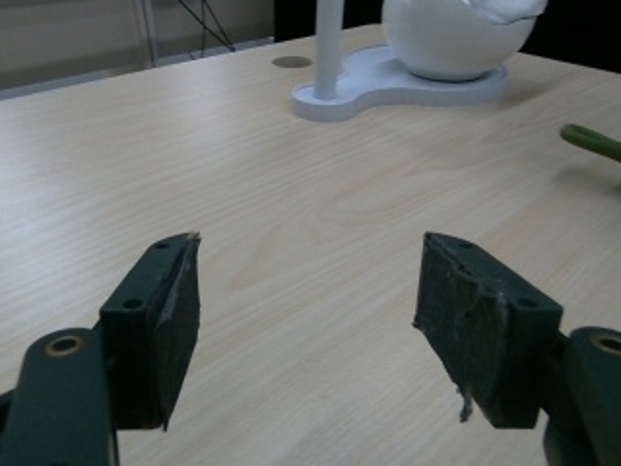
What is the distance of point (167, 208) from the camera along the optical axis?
0.253 metres

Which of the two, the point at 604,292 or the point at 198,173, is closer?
the point at 604,292

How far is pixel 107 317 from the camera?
6.5 cm

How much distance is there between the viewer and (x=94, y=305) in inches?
7.36

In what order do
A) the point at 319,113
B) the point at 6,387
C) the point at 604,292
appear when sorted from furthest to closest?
1. the point at 319,113
2. the point at 604,292
3. the point at 6,387

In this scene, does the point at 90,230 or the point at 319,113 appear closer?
the point at 90,230

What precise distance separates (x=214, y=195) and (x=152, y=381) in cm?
20.8

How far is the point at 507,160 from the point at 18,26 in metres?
1.178

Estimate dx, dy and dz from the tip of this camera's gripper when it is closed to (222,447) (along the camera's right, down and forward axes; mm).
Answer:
(-30, 65, 26)

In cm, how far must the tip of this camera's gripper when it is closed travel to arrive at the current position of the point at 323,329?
7.8

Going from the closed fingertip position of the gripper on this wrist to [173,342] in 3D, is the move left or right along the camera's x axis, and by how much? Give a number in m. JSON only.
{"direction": "left", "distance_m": 0.026}

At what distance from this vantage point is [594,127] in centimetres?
37.2

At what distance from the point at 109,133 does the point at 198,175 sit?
0.115 metres

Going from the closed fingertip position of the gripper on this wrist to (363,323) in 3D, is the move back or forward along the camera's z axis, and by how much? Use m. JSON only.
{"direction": "forward", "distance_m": 0.074}

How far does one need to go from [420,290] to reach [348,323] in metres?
0.086

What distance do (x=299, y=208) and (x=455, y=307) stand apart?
17.6 cm

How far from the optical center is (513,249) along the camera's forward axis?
23.5cm

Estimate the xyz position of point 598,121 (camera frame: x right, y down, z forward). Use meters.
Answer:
(0.247, -0.096, 0.382)

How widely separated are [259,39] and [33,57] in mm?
762

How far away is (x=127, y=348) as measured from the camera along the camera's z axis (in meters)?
0.066

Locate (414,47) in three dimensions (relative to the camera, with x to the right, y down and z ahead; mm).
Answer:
(91, -164, 380)

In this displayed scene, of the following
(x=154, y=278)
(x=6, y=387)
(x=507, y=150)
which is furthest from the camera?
(x=507, y=150)

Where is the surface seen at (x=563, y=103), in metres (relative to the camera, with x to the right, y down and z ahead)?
(0.237, -0.121, 0.415)

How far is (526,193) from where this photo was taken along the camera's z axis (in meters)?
0.282

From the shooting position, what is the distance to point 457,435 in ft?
0.489

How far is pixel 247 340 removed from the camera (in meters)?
0.177

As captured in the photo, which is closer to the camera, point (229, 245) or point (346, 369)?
point (346, 369)
